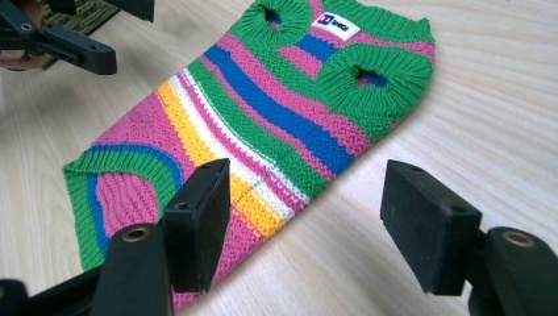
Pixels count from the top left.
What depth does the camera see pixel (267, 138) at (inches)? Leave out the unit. 6.9
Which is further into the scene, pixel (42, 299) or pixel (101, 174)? pixel (101, 174)
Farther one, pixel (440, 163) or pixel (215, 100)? pixel (215, 100)
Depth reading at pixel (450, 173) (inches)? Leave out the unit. 5.6
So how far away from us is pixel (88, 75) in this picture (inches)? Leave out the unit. 11.9
